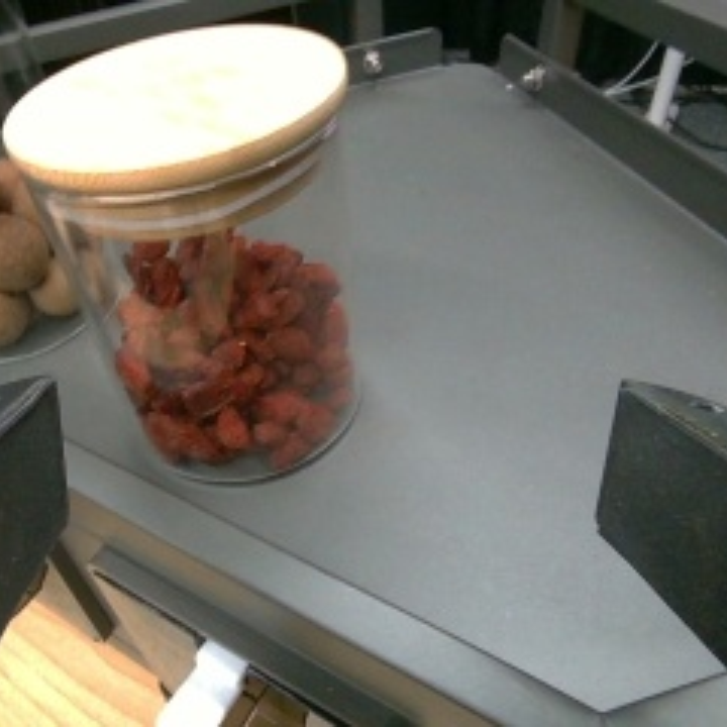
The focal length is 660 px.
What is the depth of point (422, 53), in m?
0.318
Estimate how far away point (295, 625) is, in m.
0.122
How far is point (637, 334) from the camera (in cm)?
18.1
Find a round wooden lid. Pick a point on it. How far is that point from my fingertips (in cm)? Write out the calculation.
Where the fingertips would meet: pixel (326, 401), depth ≈ 11.2 cm
Round wooden lid: pixel (165, 113), depth ≈ 11.8 cm
Forward = object depth - fingertip depth = 11.8 - 11.2 = 0.6 cm
Right of the fingertips ≈ -2.8 cm
Down from the fingertips ≈ -5.1 cm
Straight-line distance = √(forward² + right² + down²) = √(0.6² + (-2.8)² + (-5.1)²) = 5.8 cm
